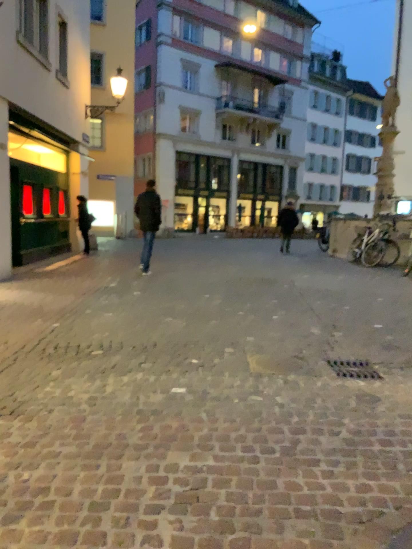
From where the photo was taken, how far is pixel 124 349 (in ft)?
13.8

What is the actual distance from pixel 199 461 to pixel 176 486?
24 centimetres

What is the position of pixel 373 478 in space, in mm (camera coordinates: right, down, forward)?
(811, 1012, 2203)

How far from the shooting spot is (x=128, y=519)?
1.91 metres

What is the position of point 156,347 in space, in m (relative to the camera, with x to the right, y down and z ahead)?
(-0.46, 0.74, 4.29)

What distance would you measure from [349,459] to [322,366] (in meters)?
1.49

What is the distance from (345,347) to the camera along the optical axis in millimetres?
4375

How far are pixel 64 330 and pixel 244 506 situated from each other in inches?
130

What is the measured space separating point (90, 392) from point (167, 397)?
0.55m

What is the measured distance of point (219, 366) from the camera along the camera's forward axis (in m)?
3.79

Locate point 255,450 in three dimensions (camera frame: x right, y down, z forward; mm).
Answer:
(269, 974, 2445)

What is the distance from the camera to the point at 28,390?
328 cm

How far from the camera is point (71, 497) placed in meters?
2.06

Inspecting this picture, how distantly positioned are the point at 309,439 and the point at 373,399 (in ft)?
2.70

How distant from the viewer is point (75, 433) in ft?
8.63

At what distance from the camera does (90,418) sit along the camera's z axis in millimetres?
2820

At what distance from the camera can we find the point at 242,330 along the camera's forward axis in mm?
4902
